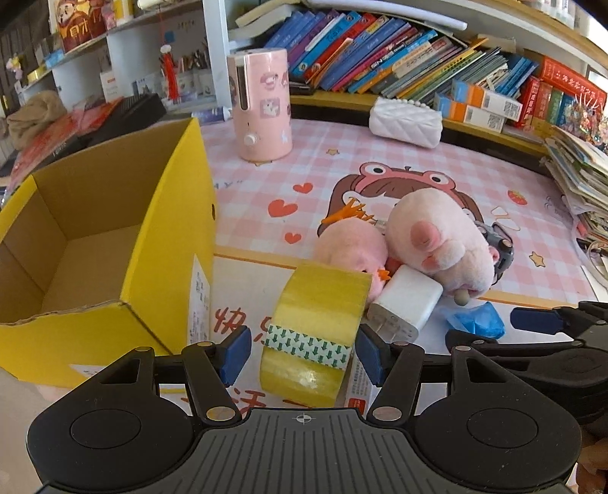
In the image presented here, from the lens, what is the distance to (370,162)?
0.386m

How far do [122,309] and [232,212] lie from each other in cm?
23.1

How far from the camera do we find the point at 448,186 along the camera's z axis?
352 mm

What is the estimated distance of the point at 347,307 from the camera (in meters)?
0.135

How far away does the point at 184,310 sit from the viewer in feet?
0.529

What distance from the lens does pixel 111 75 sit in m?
0.579

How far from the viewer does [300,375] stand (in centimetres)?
13.0

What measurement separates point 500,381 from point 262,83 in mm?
371

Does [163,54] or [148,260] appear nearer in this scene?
[148,260]

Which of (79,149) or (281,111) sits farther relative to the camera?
(79,149)

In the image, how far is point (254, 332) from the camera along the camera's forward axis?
0.705ft

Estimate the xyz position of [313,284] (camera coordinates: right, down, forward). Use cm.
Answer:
(0.4, 1.2, 14.6)

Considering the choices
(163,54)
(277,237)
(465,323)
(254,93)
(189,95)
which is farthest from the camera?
(189,95)

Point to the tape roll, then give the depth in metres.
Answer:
[315,334], 0.129 metres

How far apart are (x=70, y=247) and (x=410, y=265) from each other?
0.406m

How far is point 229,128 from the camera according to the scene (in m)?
0.486

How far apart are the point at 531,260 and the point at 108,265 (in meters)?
0.490

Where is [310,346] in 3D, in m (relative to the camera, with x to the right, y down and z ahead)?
(0.002, 0.039, 0.129)
